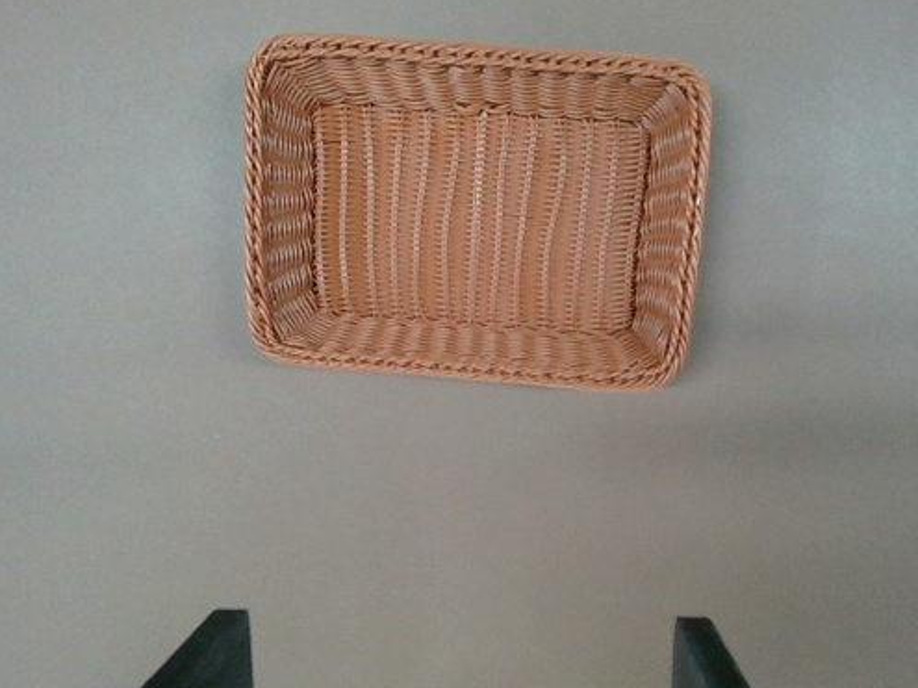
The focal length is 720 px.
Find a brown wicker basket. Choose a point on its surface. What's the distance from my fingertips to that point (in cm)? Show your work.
Where the fingertips would meet: at (463, 656), depth ≈ 16.4 cm
Brown wicker basket: at (475, 52), depth ≈ 52.0 cm
Ahead = object depth − fingertip depth = 52.0 − 16.4 = 35.6 cm
Right of the fingertips ≈ -1.4 cm
Down from the fingertips ≈ -30.3 cm
Total distance = √(ahead² + right² + down²) = √(35.6² + (-1.4)² + (-30.3)²) = 46.8 cm
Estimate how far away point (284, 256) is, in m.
0.581
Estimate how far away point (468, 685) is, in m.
0.694
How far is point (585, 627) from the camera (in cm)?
67.8
